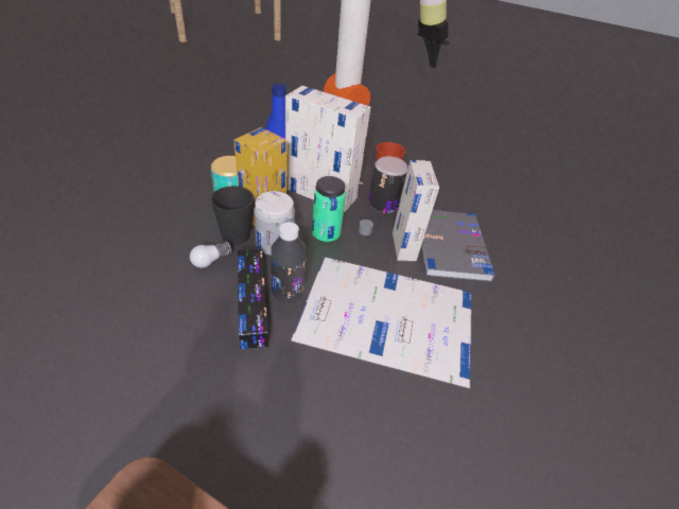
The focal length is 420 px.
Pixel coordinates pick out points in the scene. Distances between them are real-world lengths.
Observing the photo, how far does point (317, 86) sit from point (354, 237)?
30.98 inches

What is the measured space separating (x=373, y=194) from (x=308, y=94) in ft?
0.841

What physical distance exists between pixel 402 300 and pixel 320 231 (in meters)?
0.219

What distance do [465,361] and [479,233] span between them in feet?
1.081

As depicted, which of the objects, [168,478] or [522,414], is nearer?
[168,478]

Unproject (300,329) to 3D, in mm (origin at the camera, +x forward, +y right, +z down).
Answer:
(717, -66, 128)

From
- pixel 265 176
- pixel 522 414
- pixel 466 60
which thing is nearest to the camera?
pixel 522 414

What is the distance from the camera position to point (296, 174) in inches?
37.87

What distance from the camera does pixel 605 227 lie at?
40.09 inches

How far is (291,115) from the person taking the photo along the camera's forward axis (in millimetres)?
871

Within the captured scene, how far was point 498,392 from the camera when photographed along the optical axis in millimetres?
666

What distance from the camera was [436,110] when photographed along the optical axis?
1408 mm

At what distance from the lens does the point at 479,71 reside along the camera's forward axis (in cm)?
172.4

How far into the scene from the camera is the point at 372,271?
2.731 feet

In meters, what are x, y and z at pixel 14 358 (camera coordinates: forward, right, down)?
(0.628, -0.487, 0.157)

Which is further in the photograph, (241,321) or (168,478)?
(241,321)

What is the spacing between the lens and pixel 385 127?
1284 millimetres
